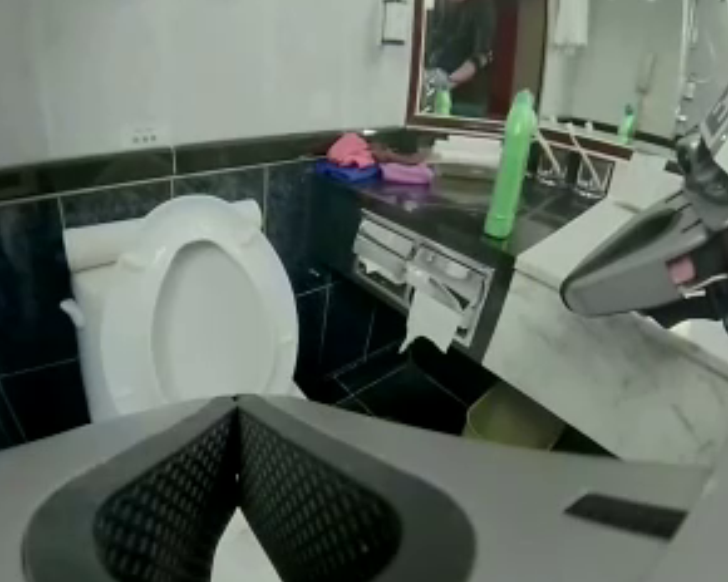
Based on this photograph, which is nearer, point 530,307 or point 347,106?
point 530,307

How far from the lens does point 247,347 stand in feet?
2.211

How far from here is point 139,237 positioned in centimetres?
48.0

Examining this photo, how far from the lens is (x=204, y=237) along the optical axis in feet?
1.781

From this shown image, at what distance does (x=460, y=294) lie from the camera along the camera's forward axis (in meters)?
0.722

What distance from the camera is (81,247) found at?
54.1cm

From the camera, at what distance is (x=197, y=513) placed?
88 millimetres

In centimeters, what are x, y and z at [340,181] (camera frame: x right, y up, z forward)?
(-4.7, 24.6, 84.7)

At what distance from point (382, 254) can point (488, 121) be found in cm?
55.3

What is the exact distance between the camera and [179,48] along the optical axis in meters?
0.544

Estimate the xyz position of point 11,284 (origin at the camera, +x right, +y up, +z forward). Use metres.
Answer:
(-0.659, -0.021, 0.524)

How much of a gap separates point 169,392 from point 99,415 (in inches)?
5.74

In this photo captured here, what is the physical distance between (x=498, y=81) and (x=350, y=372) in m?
1.142

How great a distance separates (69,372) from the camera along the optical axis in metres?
0.708

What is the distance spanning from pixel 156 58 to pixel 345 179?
48.0 centimetres

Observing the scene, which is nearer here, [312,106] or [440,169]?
[312,106]

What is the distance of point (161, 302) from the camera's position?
52.9cm

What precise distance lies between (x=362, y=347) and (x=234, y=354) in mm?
862

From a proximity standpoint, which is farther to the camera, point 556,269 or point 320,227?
point 320,227

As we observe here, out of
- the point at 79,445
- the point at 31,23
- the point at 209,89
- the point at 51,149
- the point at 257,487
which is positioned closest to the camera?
the point at 79,445

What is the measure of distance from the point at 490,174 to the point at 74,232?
3.144 feet

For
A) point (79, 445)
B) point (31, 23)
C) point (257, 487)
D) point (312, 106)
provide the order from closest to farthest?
1. point (79, 445)
2. point (257, 487)
3. point (31, 23)
4. point (312, 106)

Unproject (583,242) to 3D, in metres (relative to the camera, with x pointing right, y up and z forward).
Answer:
(0.401, 0.074, 0.694)
